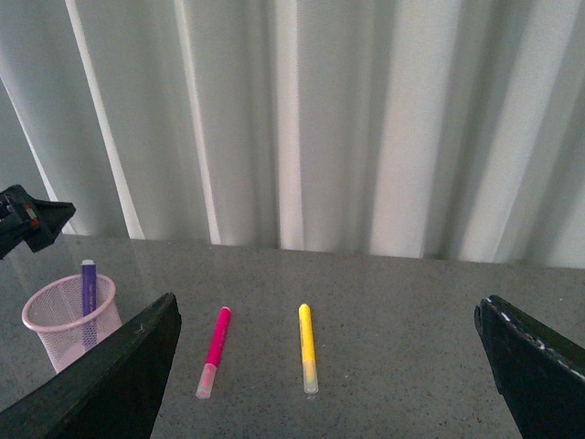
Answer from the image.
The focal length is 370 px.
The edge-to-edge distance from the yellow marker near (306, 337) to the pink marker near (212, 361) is 9.4 centimetres.
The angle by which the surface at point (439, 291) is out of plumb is 90°.
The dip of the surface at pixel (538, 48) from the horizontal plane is 85°.
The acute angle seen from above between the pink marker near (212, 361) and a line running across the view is 88°.
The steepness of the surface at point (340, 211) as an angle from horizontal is 87°.
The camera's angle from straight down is 62°.
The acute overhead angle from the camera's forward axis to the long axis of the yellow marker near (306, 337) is 1°.
